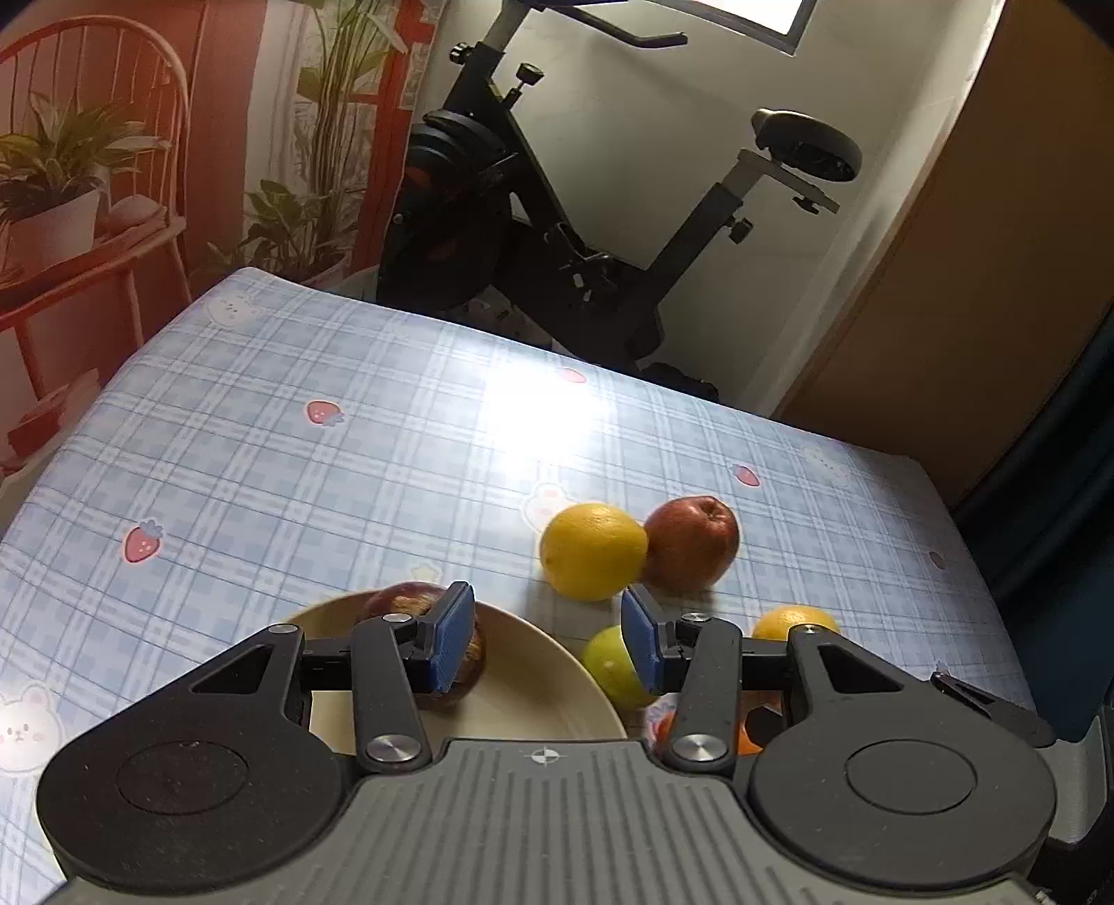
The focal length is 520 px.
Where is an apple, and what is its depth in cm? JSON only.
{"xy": [694, 532], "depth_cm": 29.6}
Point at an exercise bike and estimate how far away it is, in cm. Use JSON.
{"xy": [454, 234], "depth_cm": 107.8}
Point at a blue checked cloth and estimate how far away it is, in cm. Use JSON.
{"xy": [296, 447], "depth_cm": 31.8}
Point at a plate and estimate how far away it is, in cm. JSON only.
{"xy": [535, 693], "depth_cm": 24.5}
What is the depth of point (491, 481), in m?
0.35
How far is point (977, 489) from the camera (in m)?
0.56
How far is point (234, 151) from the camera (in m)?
0.58
